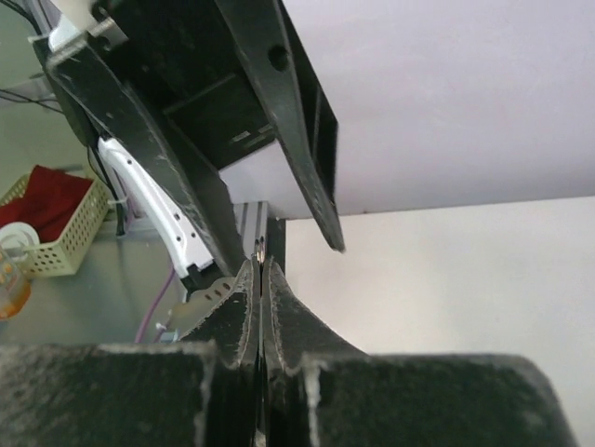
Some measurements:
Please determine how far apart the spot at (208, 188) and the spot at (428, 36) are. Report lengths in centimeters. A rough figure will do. 57 centimeters
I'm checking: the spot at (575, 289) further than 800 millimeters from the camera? Nope
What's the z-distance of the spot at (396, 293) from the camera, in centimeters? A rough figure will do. 62 centimeters
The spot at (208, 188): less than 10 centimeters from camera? Nope
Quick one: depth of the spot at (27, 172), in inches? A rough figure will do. 34 inches
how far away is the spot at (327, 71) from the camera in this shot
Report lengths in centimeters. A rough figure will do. 66 centimeters
